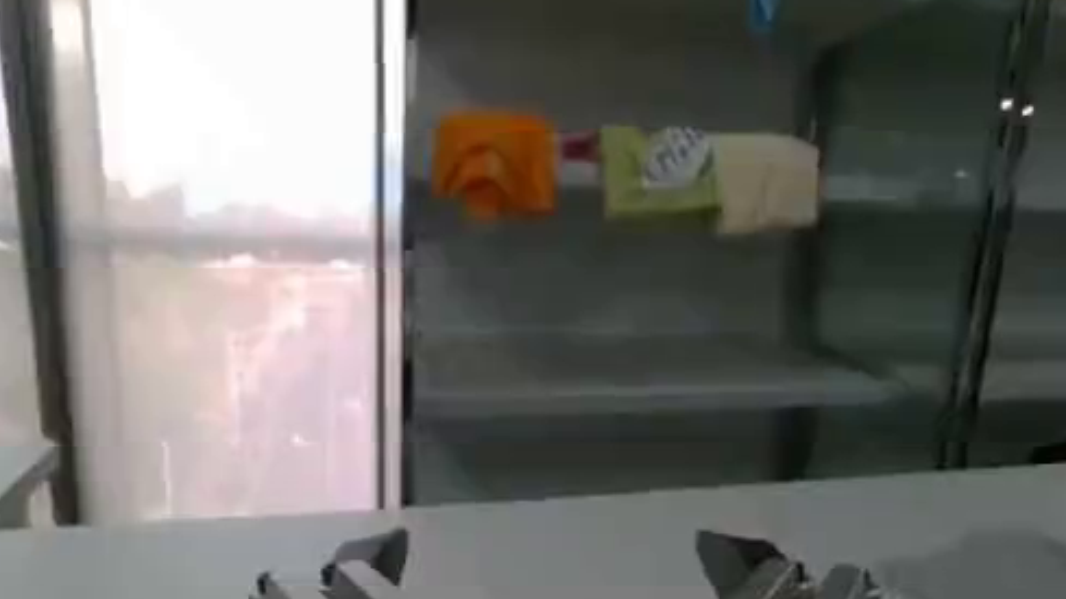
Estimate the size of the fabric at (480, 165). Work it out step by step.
Real span ≈ 17.9 cm
Edges: (434, 165), (554, 165)
Span in the image = 554 − 434 = 120 px
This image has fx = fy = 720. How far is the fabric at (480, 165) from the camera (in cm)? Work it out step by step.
Distance = focal length × real span ÷ span in the image = 720 × 17.9 ÷ 120 = 107.4 cm
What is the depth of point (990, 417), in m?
1.790
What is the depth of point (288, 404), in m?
1.660
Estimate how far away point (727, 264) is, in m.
1.601
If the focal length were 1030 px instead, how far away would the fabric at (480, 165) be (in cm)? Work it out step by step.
Distance = focal length × real span ÷ span in the image = 1030 × 17.9 ÷ 120 = 153.6 cm
